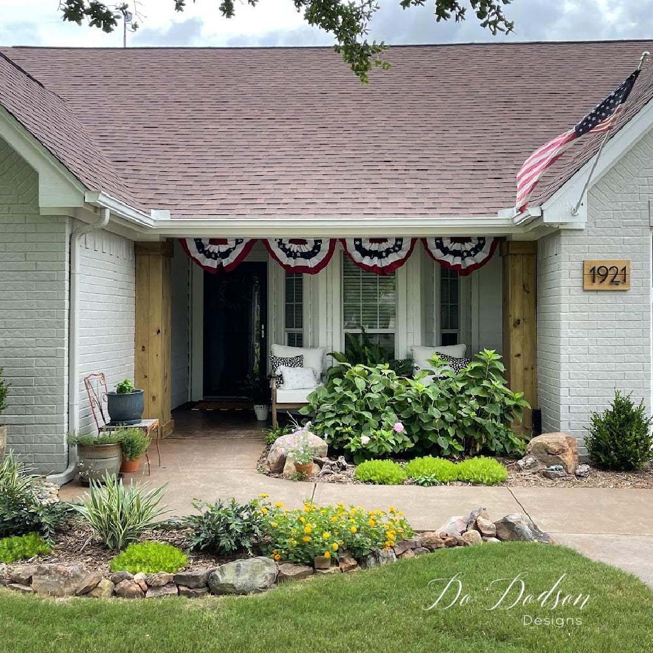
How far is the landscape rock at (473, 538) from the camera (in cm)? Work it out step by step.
Endpoints: (461, 537), (481, 537)
Real size ≈ 13.4 cm
Size in the image = 481 − 461 = 20 px
Focal length ≈ 700 px
Distance = focal length × real size ÷ size in the image = 700 × 13.4 ÷ 20 = 469.0 cm
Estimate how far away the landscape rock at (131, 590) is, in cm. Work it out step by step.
Endpoints: (114, 592), (144, 592)
Real size ≈ 16.9 cm
Size in the image = 144 − 114 = 30 px
Distance = focal length × real size ÷ size in the image = 700 × 16.9 ÷ 30 = 394.3 cm
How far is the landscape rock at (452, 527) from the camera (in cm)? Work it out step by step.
Endpoints: (438, 529), (466, 529)
Real size ≈ 19.0 cm
Size in the image = 466 − 438 = 28 px
Distance = focal length × real size ÷ size in the image = 700 × 19.0 ÷ 28 = 475.0 cm
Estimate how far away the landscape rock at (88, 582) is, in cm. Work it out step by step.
Endpoints: (98, 572), (77, 596)
Real size ≈ 17.3 cm
Size in the image = √((98 − 77)² + (596 − 572)²) = 32 px
Distance = focal length × real size ÷ size in the image = 700 × 17.3 ÷ 32 = 378.4 cm
